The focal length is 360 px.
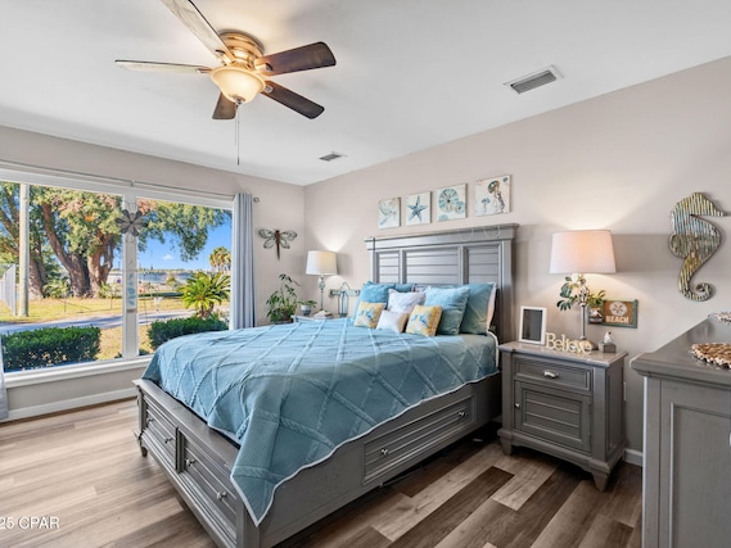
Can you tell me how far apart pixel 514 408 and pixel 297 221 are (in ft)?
12.7

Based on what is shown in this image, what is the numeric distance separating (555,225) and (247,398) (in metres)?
2.55

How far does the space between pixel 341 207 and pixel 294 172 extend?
737 millimetres

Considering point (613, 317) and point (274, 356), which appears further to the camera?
point (613, 317)

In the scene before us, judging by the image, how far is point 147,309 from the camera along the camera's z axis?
4.14 metres

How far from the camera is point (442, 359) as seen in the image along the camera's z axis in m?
2.41

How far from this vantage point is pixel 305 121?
313cm

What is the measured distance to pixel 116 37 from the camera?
2.08 m

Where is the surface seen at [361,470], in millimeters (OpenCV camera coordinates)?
(-17, 1058, 1925)

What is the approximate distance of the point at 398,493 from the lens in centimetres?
214

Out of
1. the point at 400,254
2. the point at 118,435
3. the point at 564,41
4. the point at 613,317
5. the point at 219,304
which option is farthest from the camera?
the point at 219,304

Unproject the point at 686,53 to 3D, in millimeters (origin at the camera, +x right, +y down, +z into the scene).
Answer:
(1928, -1324, 2077)

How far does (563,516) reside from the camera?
6.24ft

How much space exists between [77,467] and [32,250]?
2.20 metres

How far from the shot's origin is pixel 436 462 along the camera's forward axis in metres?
2.49

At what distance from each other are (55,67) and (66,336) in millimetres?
2580

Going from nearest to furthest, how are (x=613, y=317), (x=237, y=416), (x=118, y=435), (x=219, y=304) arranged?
(x=237, y=416)
(x=613, y=317)
(x=118, y=435)
(x=219, y=304)

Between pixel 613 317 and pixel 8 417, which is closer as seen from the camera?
pixel 613 317

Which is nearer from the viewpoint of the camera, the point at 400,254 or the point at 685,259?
the point at 685,259

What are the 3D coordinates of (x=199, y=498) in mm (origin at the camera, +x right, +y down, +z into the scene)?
(-825, 1126, 1820)

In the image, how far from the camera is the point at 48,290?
360cm

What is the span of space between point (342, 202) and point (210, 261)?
1837mm

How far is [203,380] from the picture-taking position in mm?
1996
